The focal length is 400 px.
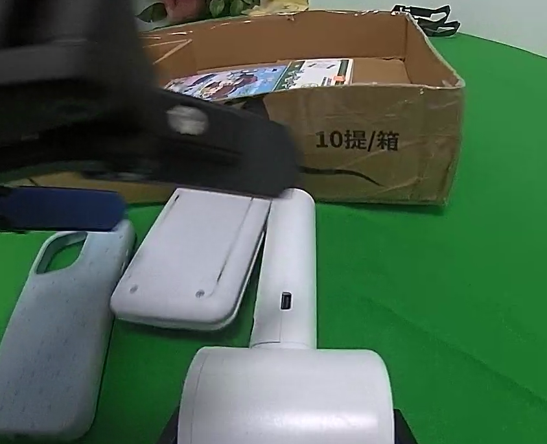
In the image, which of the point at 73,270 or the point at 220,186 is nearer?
the point at 220,186

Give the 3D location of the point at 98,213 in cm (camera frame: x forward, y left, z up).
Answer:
(17.3, 8.1, 0.7)

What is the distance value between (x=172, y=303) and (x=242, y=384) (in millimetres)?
80

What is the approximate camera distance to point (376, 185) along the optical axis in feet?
0.782

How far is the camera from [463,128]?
344 millimetres

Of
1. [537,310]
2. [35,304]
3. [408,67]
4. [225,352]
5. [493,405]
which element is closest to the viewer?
[225,352]

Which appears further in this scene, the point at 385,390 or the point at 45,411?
the point at 45,411

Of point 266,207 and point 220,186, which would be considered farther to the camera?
point 266,207

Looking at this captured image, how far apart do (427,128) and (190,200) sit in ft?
0.456

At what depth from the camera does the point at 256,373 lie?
0.100 m

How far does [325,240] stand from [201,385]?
13.8 cm

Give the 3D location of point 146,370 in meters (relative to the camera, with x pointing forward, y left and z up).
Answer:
(0.166, 0.059, -0.065)

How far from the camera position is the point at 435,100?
197 mm

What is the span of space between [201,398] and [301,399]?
2.6 centimetres

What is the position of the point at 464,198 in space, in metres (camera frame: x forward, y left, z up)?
(0.250, -0.129, 0.021)

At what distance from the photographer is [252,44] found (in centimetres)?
52.2

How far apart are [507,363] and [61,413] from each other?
203 millimetres

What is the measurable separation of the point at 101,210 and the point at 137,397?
0.086 meters

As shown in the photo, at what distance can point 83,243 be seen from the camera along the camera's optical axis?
25.0 centimetres

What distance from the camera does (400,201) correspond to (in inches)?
9.53

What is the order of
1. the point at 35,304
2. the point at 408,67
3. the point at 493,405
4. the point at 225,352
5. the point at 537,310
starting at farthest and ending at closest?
the point at 408,67, the point at 35,304, the point at 537,310, the point at 493,405, the point at 225,352

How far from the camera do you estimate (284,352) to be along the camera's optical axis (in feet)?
0.358

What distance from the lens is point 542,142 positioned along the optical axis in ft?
1.065
